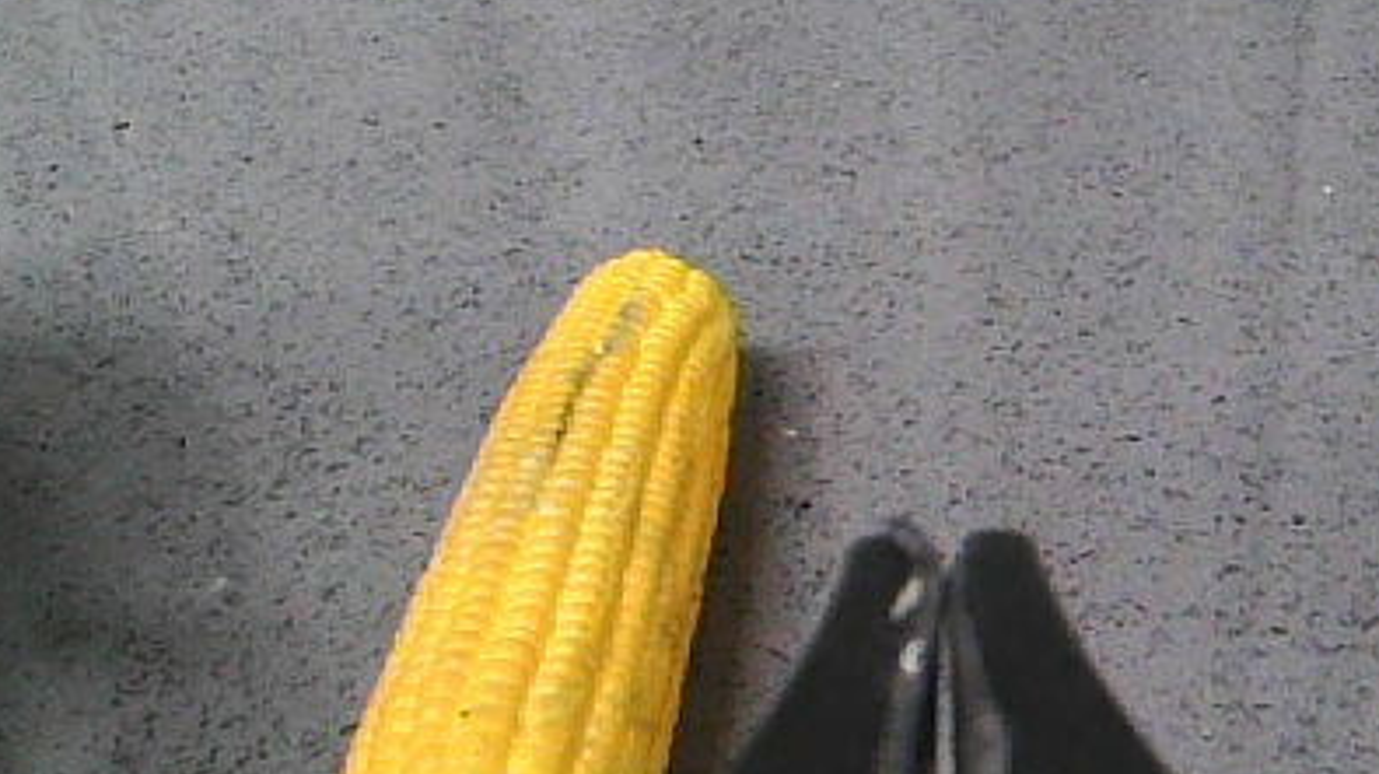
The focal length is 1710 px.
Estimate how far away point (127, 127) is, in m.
0.501
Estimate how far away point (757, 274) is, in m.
0.439
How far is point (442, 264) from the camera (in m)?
0.445
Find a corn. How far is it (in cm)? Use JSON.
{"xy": [512, 751], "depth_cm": 26.2}
